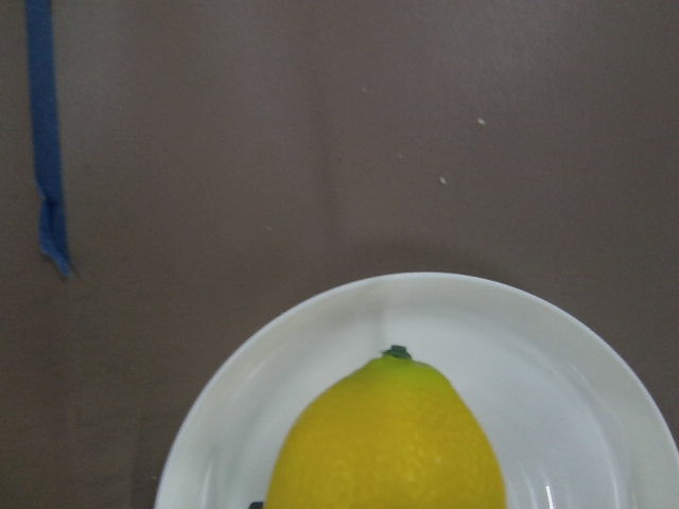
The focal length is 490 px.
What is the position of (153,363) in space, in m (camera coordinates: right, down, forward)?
(-0.067, 0.038, 0.177)

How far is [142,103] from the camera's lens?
0.18m

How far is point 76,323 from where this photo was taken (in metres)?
0.18

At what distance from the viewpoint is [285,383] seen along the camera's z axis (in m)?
0.18

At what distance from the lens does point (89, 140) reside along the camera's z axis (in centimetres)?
17.9

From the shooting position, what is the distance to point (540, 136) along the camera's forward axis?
0.616ft

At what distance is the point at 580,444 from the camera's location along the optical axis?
0.18 meters

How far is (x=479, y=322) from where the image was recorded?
17.8 centimetres

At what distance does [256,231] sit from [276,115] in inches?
1.73

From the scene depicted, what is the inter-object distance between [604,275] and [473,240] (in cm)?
5.2

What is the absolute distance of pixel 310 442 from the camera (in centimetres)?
13.7

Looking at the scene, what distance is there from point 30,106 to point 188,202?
0.07m

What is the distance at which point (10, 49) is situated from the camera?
0.18 metres

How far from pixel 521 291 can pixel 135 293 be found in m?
0.14

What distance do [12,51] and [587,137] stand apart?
21.7 cm

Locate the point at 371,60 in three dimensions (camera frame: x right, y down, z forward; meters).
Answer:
(0.012, -0.074, 0.185)

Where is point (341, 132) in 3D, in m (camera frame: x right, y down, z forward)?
(0.001, -0.046, 0.183)

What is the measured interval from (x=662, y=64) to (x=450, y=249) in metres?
0.11
